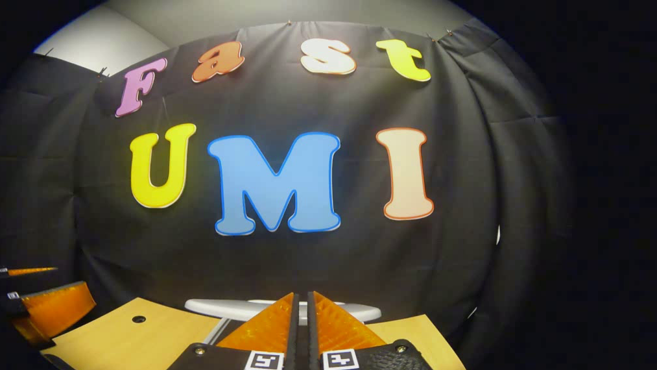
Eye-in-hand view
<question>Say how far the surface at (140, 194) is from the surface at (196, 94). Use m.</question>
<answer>0.395 m.</answer>
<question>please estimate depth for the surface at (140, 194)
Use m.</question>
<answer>0.434 m.</answer>
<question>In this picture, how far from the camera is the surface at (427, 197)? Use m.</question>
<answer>0.550 m.</answer>
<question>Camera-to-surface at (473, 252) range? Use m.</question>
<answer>0.540 m.</answer>
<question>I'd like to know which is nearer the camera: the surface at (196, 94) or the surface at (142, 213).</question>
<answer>The surface at (142, 213).</answer>
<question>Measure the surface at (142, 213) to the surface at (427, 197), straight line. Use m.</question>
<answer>0.847 m.</answer>
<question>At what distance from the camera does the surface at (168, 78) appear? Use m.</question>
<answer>0.488 m.</answer>
